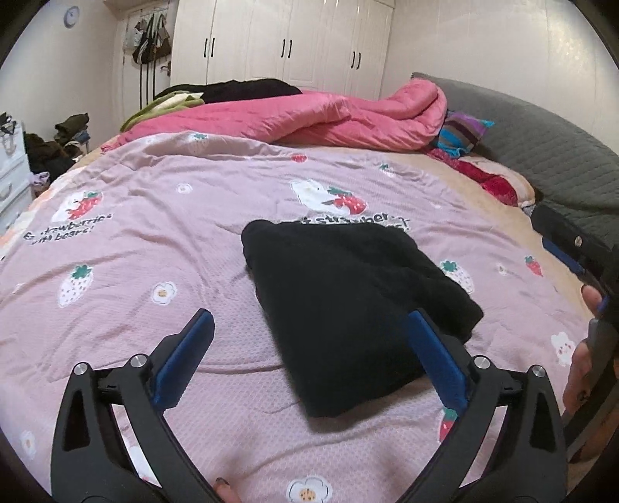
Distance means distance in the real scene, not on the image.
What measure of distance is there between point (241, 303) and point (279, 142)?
0.699 m

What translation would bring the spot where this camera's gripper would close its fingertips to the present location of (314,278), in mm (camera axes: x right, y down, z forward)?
(5, -4, 99)

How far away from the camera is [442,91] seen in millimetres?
1208

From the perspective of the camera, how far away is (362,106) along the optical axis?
1044mm

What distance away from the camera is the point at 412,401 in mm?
175

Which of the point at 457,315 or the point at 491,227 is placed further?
the point at 491,227

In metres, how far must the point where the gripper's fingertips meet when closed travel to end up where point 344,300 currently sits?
0.080

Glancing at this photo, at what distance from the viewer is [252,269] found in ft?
0.912

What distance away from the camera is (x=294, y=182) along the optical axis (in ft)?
1.712

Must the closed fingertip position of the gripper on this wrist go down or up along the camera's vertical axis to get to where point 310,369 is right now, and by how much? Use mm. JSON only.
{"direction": "down", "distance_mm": 56}

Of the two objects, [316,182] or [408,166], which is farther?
[408,166]

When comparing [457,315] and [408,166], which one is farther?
[408,166]

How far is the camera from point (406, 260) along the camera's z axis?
0.265 meters

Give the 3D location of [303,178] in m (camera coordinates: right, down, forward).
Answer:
(-0.013, -0.156, 0.538)

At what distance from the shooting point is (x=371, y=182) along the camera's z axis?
591mm

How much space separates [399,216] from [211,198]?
37.2cm

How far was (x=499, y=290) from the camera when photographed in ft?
1.035

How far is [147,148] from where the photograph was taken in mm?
471

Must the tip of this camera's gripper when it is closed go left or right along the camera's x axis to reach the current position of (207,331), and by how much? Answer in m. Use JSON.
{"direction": "left", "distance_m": 0.047}

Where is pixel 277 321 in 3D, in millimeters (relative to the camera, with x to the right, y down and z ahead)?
(-30, 71, 216)

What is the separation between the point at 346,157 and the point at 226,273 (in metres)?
0.611

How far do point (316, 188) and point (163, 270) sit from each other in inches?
14.19

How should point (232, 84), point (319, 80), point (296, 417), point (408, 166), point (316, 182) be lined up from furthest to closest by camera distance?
point (319, 80)
point (232, 84)
point (408, 166)
point (316, 182)
point (296, 417)

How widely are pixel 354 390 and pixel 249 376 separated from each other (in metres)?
0.100

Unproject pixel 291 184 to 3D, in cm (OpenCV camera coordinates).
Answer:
(-3.9, -13.5, 51.0)

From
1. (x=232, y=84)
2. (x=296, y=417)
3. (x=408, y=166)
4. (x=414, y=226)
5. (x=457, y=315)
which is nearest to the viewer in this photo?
(x=296, y=417)

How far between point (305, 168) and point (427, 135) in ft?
3.087
